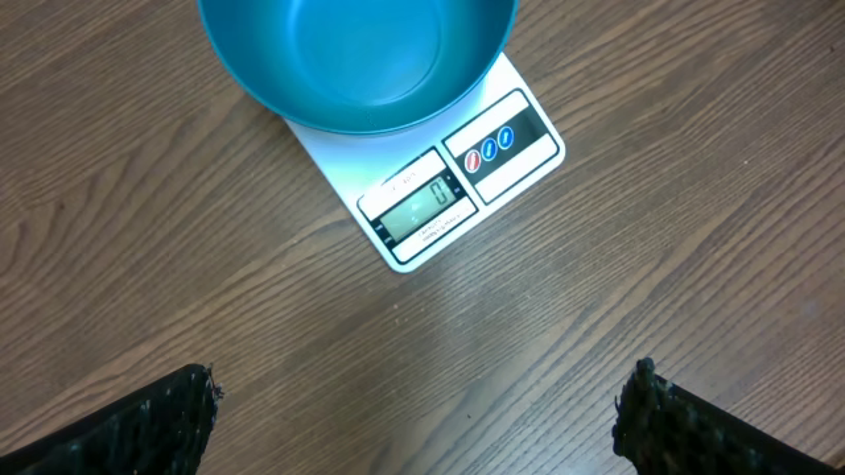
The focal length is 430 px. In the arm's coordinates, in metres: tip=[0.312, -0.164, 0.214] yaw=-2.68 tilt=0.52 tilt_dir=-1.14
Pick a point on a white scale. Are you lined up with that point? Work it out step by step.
White scale: at (424, 178)
Where the gripper would land: (416, 303)
Offset right in the picture ≈ 0.004 m
Offset up in the picture ≈ 0.089 m
Picture right, in the arm's axes = (cos(yaw), sin(yaw)) = (cos(-2.68), sin(-2.68)) = (-0.895, -0.445)
Picture up, in the arm's axes = (-sin(yaw), cos(yaw)) = (0.445, -0.895)
Move = offset right · picture right + offset up · picture up = 0.004 · (-0.895, -0.445) + 0.089 · (0.445, -0.895) = (0.036, -0.081) m
Target = tip + move = (0.312, -0.164) + (0.036, -0.081) = (0.348, -0.245) m
Length of the move = √(0.036² + (-0.081)²) = 0.089 m
Lined up (within 0.02 m)? 0.089 ≥ 0.02, so no
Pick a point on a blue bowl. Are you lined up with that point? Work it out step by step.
Blue bowl: at (357, 66)
Where the gripper would land: (416, 303)
Offset right in the picture ≈ -0.043 m
Offset up in the picture ≈ 0.162 m
Picture right, in the arm's axes = (cos(yaw), sin(yaw)) = (cos(-2.68), sin(-2.68)) = (-0.895, -0.445)
Picture up, in the arm's axes = (-sin(yaw), cos(yaw)) = (0.445, -0.895)
Move = offset right · picture right + offset up · picture up = -0.043 · (-0.895, -0.445) + 0.162 · (0.445, -0.895) = (0.111, -0.126) m
Target = tip + move = (0.312, -0.164) + (0.111, -0.126) = (0.423, -0.290) m
Length of the move = √(0.111² + (-0.126)²) = 0.168 m
Lined up (within 0.02 m)? 0.168 ≥ 0.02, so no
